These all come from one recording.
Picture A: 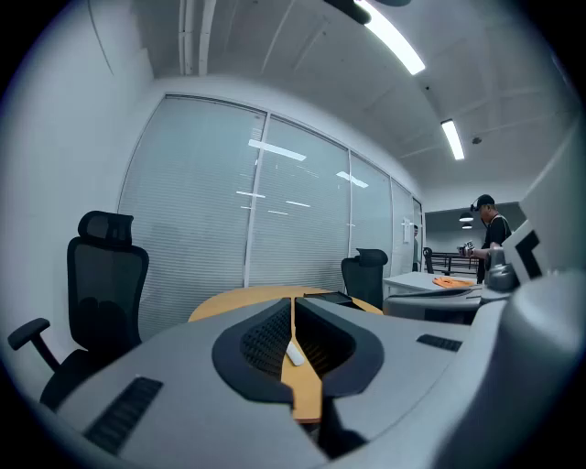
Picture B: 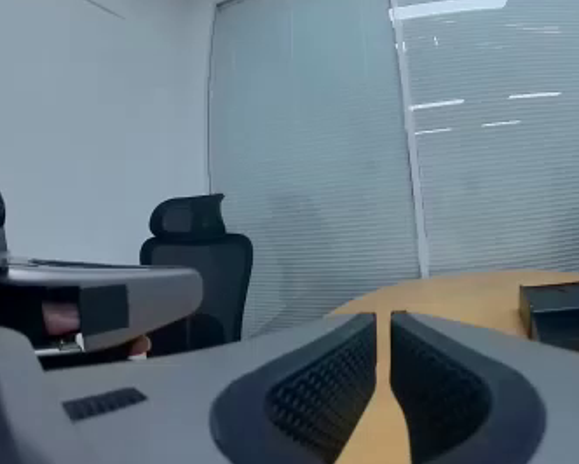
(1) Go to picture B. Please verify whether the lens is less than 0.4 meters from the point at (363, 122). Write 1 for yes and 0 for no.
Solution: 0
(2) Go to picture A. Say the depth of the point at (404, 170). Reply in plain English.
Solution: From the lens, the point at (404, 170) is about 2.491 meters away.
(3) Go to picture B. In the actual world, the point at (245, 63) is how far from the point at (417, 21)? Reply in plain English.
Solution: Between the point at (245, 63) and the point at (417, 21), the distance is 0.880 meters.
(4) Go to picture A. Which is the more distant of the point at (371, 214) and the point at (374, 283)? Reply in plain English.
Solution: Measured from the camera, the farther of the point at (371, 214) and the point at (374, 283) is the point at (371, 214).
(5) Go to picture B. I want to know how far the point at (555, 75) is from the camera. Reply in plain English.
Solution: From where the picture was taken, the point at (555, 75) is about 0.574 meters away.
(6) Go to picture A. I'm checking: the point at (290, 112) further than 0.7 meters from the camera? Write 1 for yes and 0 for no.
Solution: 1
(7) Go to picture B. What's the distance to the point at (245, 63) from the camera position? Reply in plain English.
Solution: From where the picture was taken, the point at (245, 63) is about 1.241 meters away.
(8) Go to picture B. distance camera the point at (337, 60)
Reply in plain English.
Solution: The point at (337, 60) has a depth from the camera of 1.014 meters.
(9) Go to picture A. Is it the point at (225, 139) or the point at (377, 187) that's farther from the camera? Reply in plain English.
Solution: Ranking the point at (225, 139) and the point at (377, 187) by depth, the farther comes out as the point at (377, 187).
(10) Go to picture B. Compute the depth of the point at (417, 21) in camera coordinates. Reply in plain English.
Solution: Relative to the camera, the point at (417, 21) sits at a depth of 0.814 meters.
